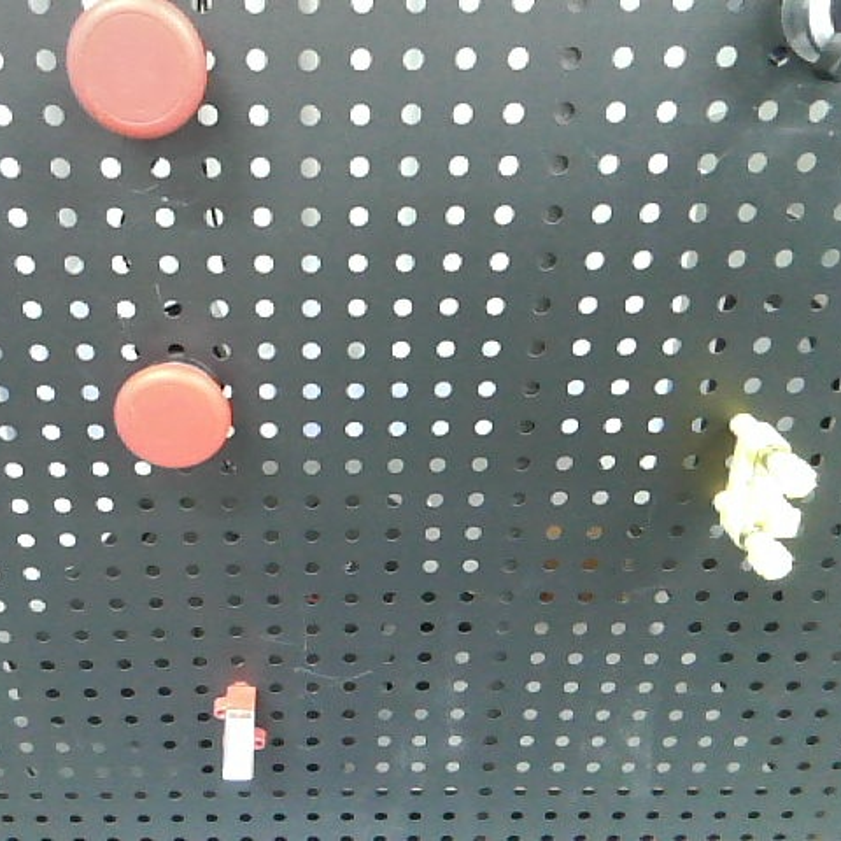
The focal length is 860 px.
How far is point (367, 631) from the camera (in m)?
0.360
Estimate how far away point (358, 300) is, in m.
0.294
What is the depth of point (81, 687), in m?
0.369
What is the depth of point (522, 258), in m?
0.289
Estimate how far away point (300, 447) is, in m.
0.320
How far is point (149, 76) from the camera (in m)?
0.240
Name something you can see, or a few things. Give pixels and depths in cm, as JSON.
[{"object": "yellow plastic valve handle", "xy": [757, 508], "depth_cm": 30.0}, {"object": "black perforated pegboard panel", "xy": [486, 298], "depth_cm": 29.4}]
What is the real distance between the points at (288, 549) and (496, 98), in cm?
18.0
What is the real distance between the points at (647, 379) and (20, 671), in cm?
27.9
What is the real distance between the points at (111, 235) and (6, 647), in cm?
18.5
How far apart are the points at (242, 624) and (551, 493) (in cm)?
13.5
